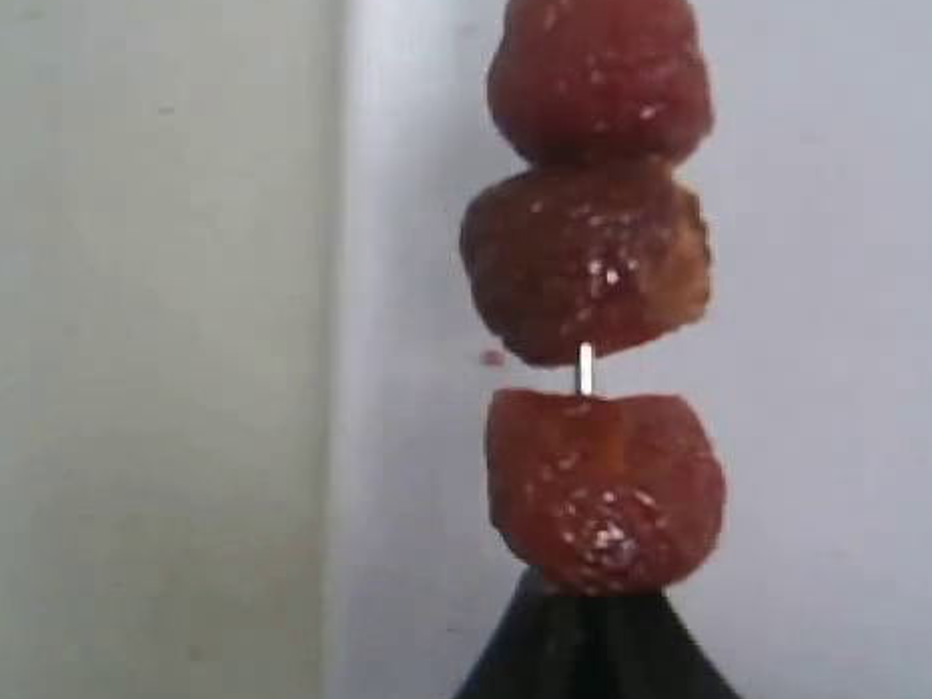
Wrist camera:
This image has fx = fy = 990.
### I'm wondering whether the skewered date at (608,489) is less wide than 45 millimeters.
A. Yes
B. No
A.

